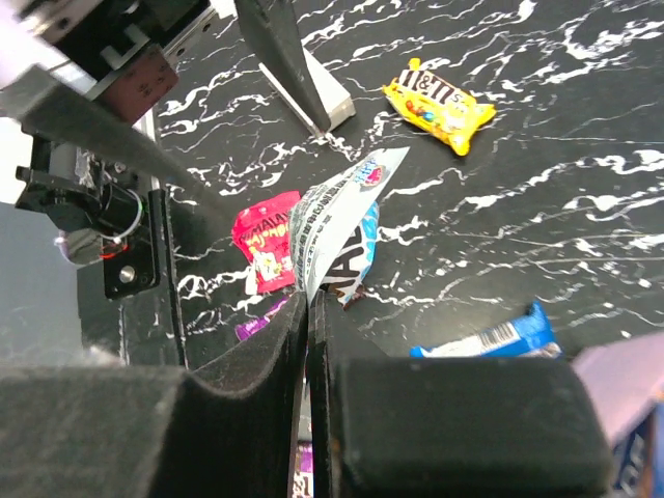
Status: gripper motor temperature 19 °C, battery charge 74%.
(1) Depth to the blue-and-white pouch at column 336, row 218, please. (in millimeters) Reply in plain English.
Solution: 138 mm or so.
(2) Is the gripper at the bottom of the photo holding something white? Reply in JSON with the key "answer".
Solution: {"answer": "yes"}
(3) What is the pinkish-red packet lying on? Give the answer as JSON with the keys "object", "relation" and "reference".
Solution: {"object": "pinkish-red packet", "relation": "on", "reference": "black marble-patterned surface with white veins"}
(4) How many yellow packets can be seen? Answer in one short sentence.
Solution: There is one yellow packet.
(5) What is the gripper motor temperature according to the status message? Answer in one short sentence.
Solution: The gripper motor temperature is 19 °C.
